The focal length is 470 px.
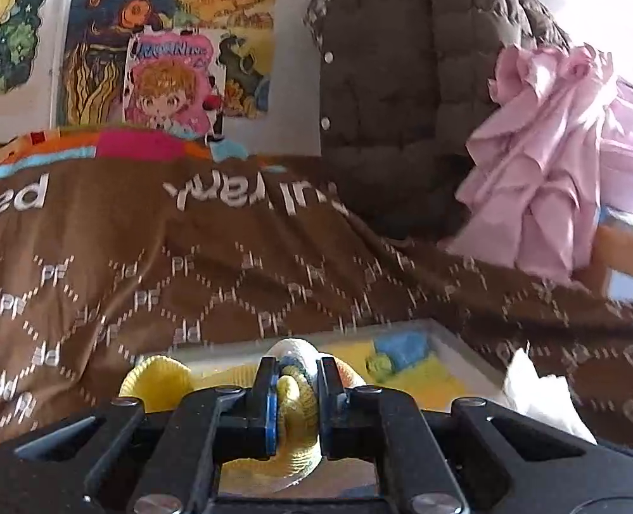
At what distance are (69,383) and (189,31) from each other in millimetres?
909

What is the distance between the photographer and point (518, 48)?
2.108 ft

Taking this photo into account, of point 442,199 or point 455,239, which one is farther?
point 442,199

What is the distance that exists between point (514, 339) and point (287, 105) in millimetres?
893

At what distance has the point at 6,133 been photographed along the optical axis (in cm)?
91.5

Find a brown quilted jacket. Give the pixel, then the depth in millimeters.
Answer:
(407, 73), 829 millimeters

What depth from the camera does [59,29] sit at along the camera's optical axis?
0.903 metres

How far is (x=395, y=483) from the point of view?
0.066m

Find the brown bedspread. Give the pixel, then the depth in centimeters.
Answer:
(103, 276), 55.8 centimeters

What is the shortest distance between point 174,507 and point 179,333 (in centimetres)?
50.7

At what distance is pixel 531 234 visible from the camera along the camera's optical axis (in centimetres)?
58.8

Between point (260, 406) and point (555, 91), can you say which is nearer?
point (260, 406)

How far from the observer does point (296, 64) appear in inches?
45.87

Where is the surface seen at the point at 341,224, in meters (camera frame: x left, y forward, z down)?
(-0.036, 0.697, -0.048)

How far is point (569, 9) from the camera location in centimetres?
143.8

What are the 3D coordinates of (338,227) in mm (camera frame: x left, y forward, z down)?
(-32, 695, -44)

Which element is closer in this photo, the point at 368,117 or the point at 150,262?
the point at 150,262

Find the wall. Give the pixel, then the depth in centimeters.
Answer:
[59, 30], 90.4 centimeters

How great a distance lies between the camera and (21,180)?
62.2 centimetres

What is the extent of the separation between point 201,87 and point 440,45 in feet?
1.932
